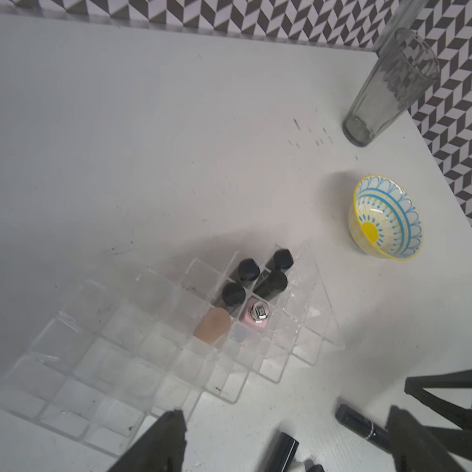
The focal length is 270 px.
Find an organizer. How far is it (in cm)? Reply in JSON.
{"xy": [116, 363], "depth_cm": 25.2}
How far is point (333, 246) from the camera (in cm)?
40.5
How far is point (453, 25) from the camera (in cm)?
53.9
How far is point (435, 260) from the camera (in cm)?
48.7
